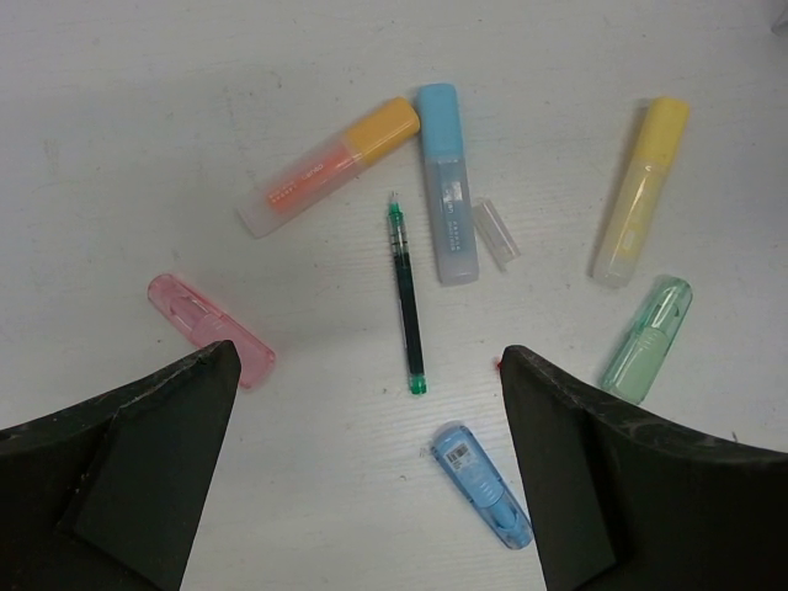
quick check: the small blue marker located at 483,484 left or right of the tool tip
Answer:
right
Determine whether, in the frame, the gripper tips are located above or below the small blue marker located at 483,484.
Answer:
above
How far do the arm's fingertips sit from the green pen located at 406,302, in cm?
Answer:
approximately 14.3 cm
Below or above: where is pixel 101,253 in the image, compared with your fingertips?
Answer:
above
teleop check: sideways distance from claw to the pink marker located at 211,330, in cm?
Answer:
9.5 cm left
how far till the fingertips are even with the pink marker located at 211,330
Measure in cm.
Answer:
approximately 8.0 cm
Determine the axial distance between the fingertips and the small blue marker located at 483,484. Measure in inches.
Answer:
approximately 0.6 in
